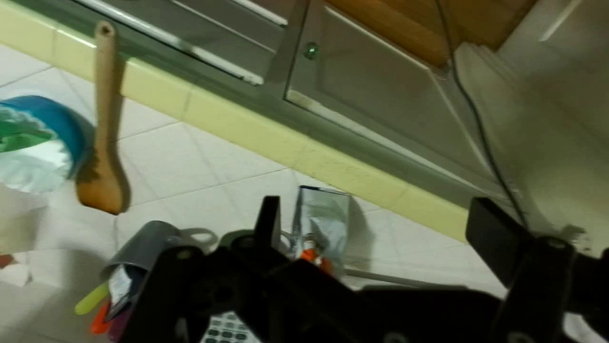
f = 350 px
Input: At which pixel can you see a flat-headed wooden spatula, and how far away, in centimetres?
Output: (x=103, y=128), 44.5 cm
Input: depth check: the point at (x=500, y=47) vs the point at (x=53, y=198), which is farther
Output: The point at (x=500, y=47)
